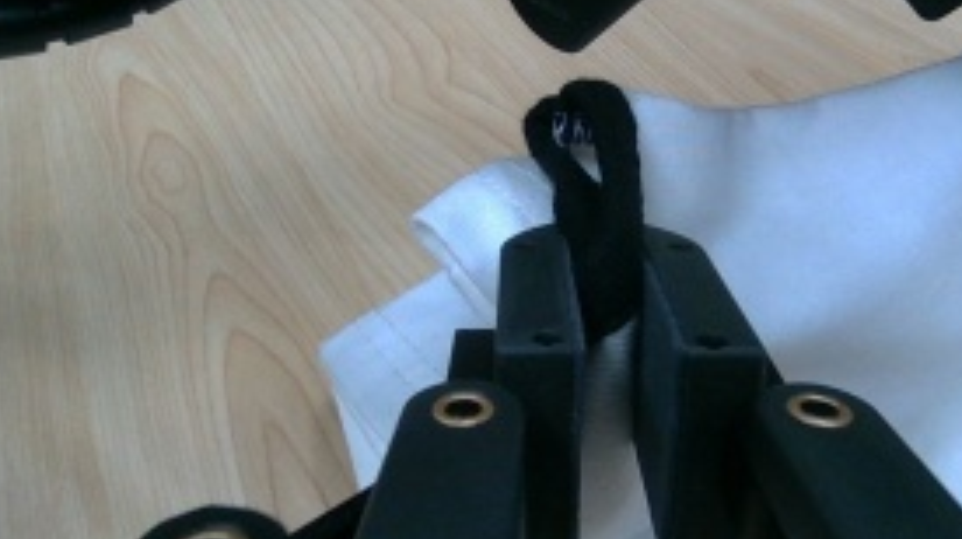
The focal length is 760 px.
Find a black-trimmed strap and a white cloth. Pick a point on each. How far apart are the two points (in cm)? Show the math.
Black-trimmed strap: at (578, 120), depth: about 11.4 cm
White cloth: at (907, 211), depth: about 12.5 cm
Offset across the image: about 5.6 cm
Depth offset = 12.5 - 11.4 = 1.1 cm
Distance = sqrt(offset across the image^2 + depth offset^2) = sqrt(5.6^2 + 1.1^2) = 5.7 cm
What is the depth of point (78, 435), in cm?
22.4
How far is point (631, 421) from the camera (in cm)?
9.2
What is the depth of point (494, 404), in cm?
7.0
